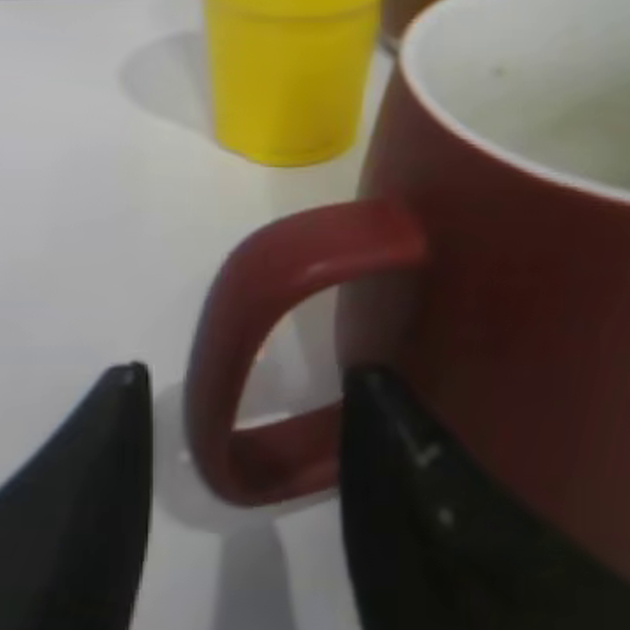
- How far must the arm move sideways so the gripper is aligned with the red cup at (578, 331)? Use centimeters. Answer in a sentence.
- Laterally, the red cup at (578, 331) lies away from the gripper tips by 4.4 cm to the right.
